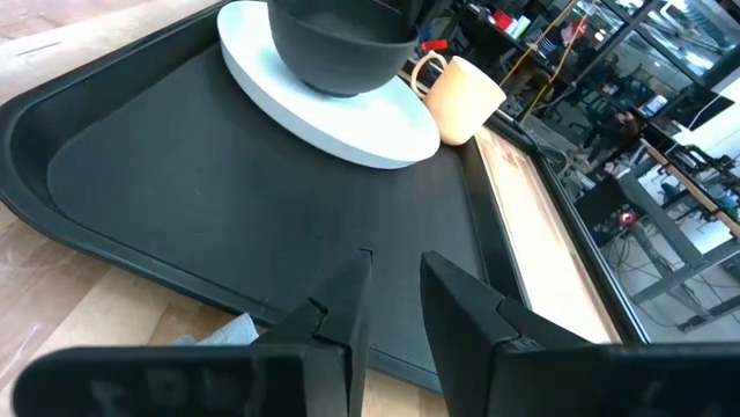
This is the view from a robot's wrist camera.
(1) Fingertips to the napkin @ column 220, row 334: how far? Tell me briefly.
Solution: About 0.098 m.
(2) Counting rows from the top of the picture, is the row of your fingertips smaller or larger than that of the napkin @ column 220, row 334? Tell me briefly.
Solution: The row number is smaller for the fingertips.
